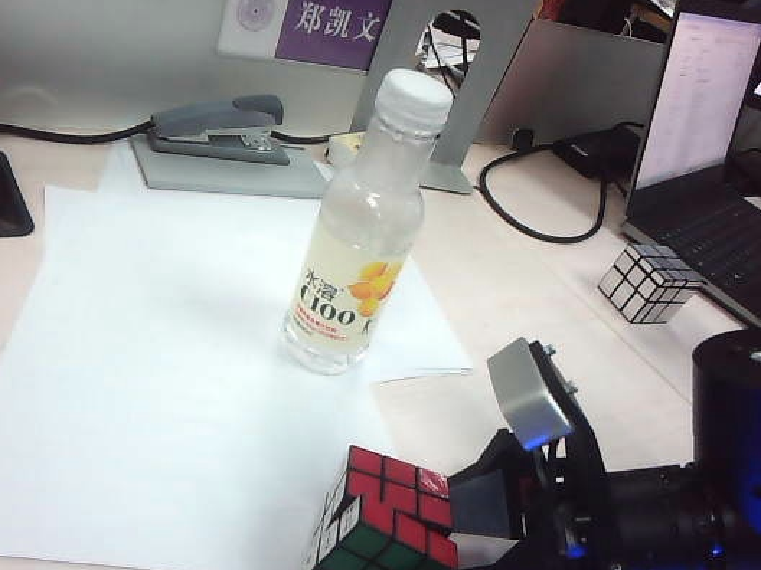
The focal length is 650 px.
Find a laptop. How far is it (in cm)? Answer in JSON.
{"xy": [722, 159], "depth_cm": 98.3}
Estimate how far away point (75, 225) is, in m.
0.493
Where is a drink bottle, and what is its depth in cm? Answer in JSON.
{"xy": [358, 259], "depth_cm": 39.9}
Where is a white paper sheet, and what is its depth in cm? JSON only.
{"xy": [162, 360], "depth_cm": 42.4}
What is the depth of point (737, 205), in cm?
97.3
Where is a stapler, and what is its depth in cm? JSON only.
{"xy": [218, 123], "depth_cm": 60.9}
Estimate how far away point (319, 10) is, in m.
0.617
